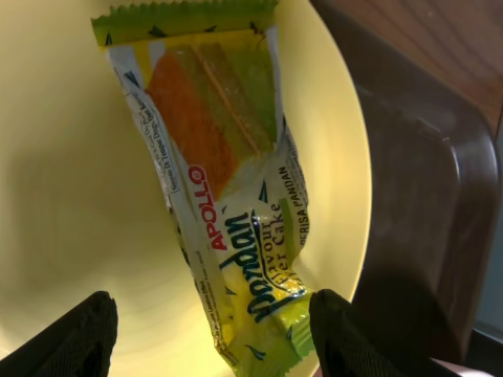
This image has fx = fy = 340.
In the end effector's own frame, reaching the yellow-green-orange snack wrapper takes a move of 0.2 in left, 2.5 in up and 1.5 in forward.
For a straight-on approach to the plate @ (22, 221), shift the end effector 2.3 in left and 0.7 in up.
Straight-line range from the fingertips to the black tray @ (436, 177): 6.3 in.
The forward distance from the fingertips along the gripper's axis to the plate is 0.7 in.
